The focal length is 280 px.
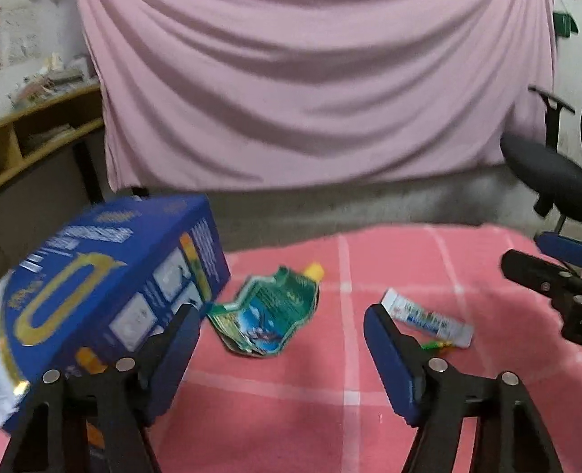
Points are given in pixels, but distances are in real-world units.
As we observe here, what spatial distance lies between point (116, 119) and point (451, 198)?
1.33m

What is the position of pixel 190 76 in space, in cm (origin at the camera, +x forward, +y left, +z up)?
(72.7, 31.4, 51.0)

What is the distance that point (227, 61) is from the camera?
2.357 ft

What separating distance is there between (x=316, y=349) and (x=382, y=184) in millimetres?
981

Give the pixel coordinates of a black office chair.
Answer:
[570,177]

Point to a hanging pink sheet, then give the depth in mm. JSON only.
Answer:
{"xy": [314, 69], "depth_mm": 741}

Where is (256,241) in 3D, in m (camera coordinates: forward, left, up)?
(1.121, 0.140, -0.018)

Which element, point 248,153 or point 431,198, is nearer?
point 248,153

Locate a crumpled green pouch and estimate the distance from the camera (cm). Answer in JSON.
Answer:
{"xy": [269, 316], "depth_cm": 17.0}

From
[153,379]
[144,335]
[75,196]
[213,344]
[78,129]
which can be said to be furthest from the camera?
[75,196]

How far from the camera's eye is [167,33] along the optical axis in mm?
643

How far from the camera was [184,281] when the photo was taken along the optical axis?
0.472 feet

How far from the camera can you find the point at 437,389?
0.201 ft

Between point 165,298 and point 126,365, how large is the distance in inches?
2.51

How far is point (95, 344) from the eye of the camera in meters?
0.08

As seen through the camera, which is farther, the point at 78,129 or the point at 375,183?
the point at 375,183

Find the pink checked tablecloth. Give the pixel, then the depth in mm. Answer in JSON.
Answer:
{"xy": [323, 429], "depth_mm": 108}

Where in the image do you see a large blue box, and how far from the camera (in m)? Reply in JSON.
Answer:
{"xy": [98, 294], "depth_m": 0.089}

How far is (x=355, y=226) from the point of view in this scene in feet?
3.74

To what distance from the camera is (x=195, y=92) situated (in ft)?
2.50

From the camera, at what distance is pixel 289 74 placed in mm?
754

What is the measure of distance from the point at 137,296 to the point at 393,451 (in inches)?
5.46

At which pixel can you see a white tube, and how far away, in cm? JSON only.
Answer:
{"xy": [426, 323], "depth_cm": 16.5}
